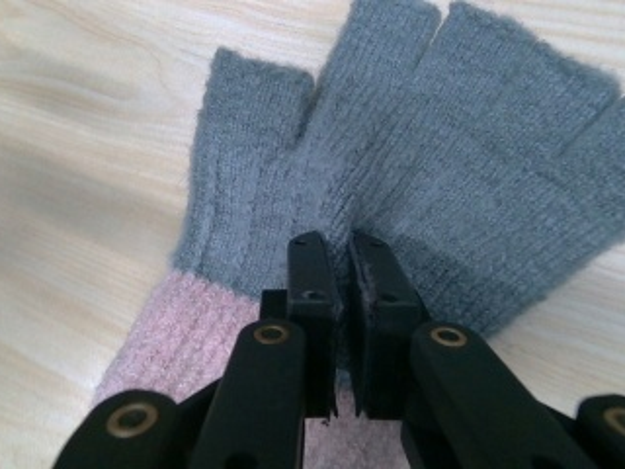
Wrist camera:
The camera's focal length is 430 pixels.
Quick one: depth of the top glove at pixel (487, 147)? Reply in plain English.

I'd estimate 9.8 cm.

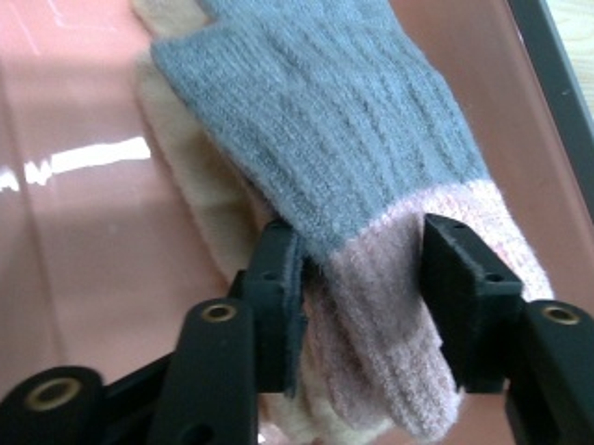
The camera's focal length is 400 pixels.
Quick one: depth of the grey knit glove at pixel (325, 121)? Reply in plain English.

I'd estimate 10.6 cm.

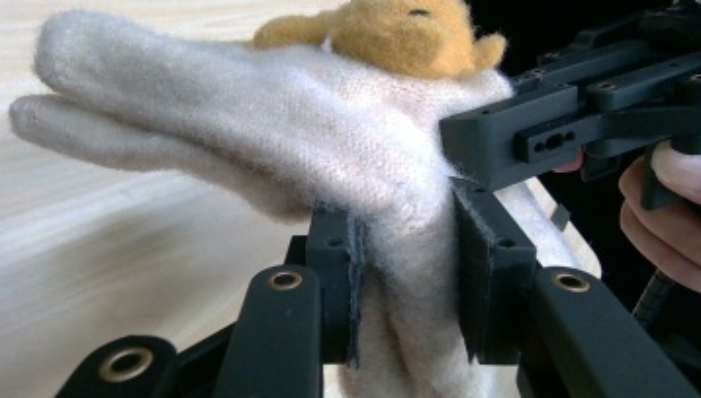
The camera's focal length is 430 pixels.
Quick one: depth of pixel (96, 189)? Reply in plain English.

I'd estimate 24.3 cm.

